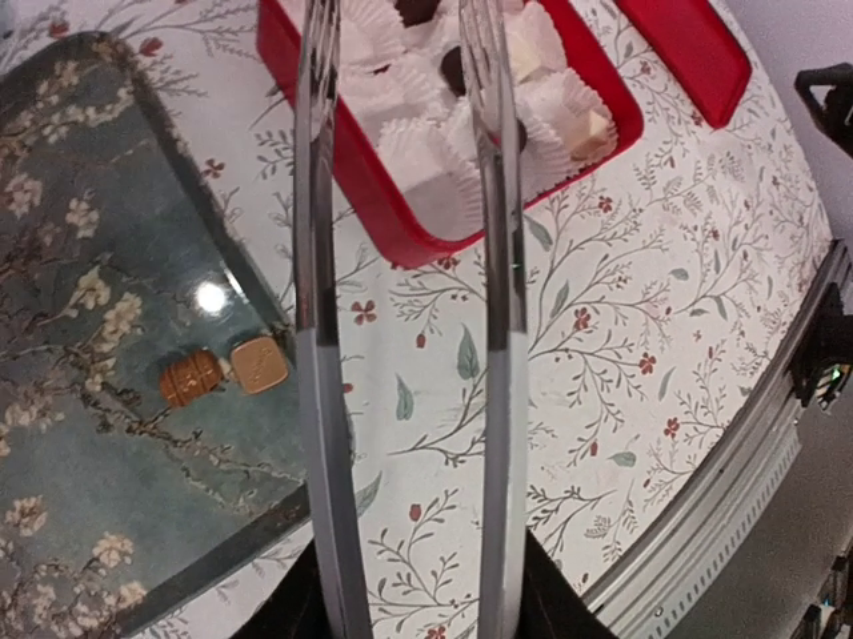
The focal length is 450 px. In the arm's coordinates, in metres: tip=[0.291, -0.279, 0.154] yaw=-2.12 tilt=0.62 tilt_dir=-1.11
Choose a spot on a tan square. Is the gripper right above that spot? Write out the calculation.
Tan square: at (259, 362)
Where the gripper would land: (327, 430)
Error right in the image ≈ -0.035 m
Error up in the image ≈ 0.036 m
Image right, in the arm's axes = (cos(yaw), sin(yaw)) = (cos(-2.12), sin(-2.12)) = (-0.522, -0.853)
Image up, in the arm's axes = (-sin(yaw), cos(yaw)) = (0.853, -0.522)
Move = error right × image right + error up × image up = -0.035 × (-0.522, -0.853) + 0.036 × (0.853, -0.522) = (0.049, 0.011) m
New position = tip + move = (0.291, -0.279) + (0.049, 0.011) = (0.340, -0.268) m
Length of the move = √(0.049² + 0.011²) = 0.050 m
Lined up (within 0.02 m)? 0.050 ≥ 0.02, so no
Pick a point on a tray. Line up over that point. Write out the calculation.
Tray: at (397, 236)
Where the gripper would land: (327, 430)
Error right in the image ≈ 0.028 m
Error up in the image ≈ 0.094 m
Image right, in the arm's axes = (cos(yaw), sin(yaw)) = (cos(-2.12), sin(-2.12)) = (-0.522, -0.853)
Image up, in the arm's axes = (-sin(yaw), cos(yaw)) = (0.853, -0.522)
Move = error right × image right + error up × image up = 0.028 × (-0.522, -0.853) + 0.094 × (0.853, -0.522) = (0.066, -0.073) m
New position = tip + move = (0.291, -0.279) + (0.066, -0.073) = (0.357, -0.352) m
Length of the move = √(0.066² + (-0.073)²) = 0.098 m
Lined up before the move (within 0.02 m)? 0.098 ≥ 0.02, so no
